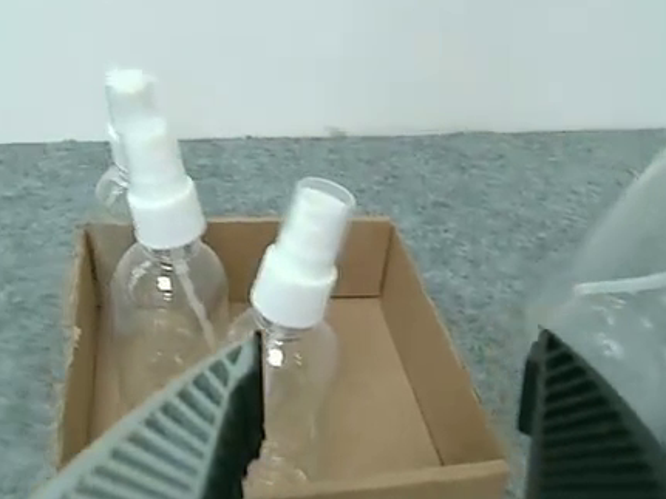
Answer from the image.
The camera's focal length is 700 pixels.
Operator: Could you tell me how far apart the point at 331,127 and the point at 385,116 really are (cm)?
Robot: It's about 4.4 cm.
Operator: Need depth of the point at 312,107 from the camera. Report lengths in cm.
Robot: The depth is 52.8 cm.
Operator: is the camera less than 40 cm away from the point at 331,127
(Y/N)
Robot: N
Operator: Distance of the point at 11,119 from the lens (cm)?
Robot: 48.0 cm.
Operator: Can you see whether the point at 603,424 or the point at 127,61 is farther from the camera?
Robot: The point at 127,61 lies farther out.
